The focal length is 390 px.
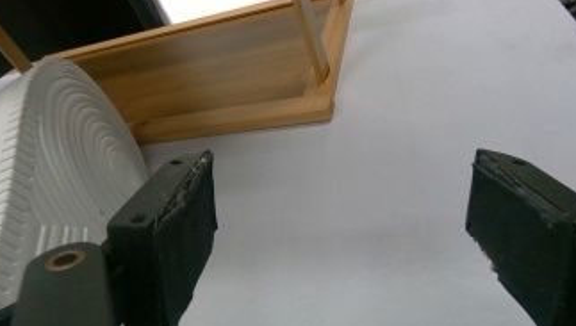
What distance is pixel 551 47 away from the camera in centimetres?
24.8

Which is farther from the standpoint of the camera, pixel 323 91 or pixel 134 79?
pixel 134 79

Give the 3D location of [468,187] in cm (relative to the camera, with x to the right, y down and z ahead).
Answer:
(9.2, 1.3, 19.4)

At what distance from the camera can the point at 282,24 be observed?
39.5cm

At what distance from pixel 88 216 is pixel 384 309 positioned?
141mm

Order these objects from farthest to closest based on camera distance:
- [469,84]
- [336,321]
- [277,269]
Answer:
[469,84] > [277,269] > [336,321]

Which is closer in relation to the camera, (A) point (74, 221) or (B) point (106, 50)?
(A) point (74, 221)

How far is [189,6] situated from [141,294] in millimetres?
1974

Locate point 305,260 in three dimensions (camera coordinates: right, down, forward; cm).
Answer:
(0.9, 4.9, 19.6)

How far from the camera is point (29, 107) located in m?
0.177

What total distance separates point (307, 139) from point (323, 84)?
4.9 cm

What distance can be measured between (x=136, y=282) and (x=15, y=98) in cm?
15.4

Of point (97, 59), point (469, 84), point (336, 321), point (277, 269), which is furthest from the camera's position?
point (97, 59)

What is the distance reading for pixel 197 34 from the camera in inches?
17.76

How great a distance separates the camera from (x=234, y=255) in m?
0.212

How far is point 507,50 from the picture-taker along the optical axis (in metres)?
0.261

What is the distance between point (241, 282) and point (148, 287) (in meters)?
0.133

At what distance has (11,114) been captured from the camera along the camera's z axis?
0.172 m

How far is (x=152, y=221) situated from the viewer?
7.0cm

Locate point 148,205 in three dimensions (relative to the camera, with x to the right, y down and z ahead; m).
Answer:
(-0.027, 0.008, 0.076)

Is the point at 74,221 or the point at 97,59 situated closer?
the point at 74,221

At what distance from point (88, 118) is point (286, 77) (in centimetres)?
15.2

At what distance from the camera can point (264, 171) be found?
9.92 inches
